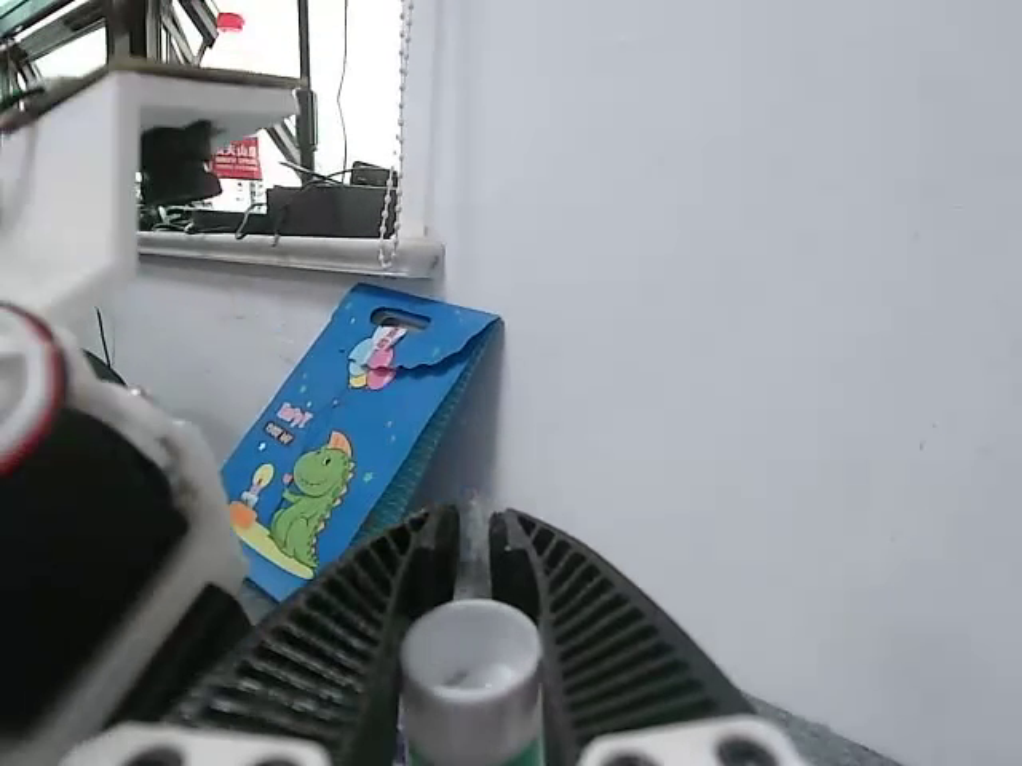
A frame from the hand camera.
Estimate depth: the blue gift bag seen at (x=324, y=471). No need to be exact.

57 centimetres

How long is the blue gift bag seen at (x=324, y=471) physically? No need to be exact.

26 centimetres

